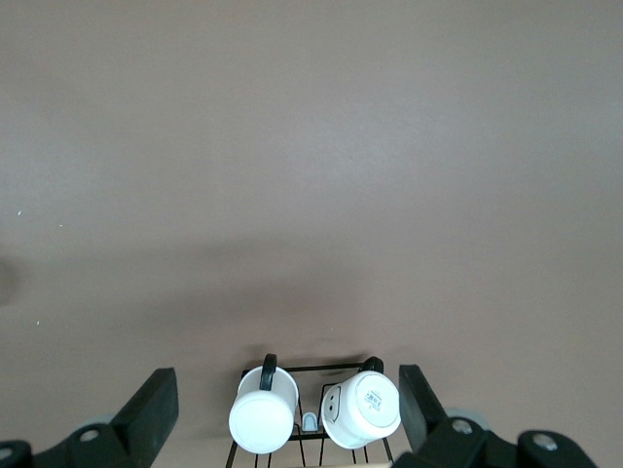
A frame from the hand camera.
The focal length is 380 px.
Operator: Tell me whether the jaws would still fall short of the cup at 265,405 once pushed 20 cm along their axis. Write 1 for yes and 0 for no.
Robot: 1
Operator: up/down in my cam frame to face the cup at 265,405
Robot: down
Operator: How much do the fingers need to go left or right to get in line with the cup at 265,405 in cm? Round it. Digits only. Positive means right.
Robot: -5
